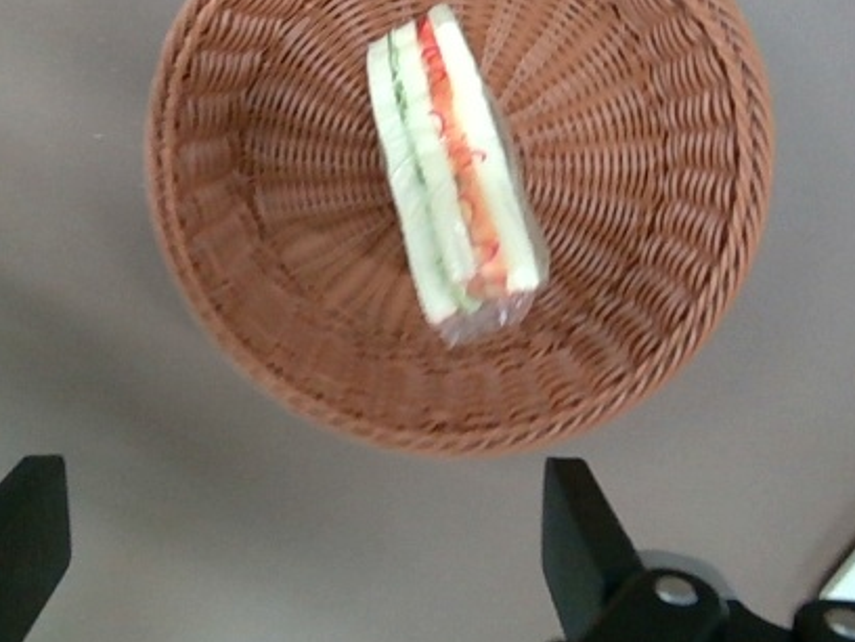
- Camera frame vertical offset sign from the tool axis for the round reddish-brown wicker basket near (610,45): up
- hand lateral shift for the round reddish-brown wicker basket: right 5.1 inches
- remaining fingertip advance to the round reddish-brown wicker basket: 9.9 inches
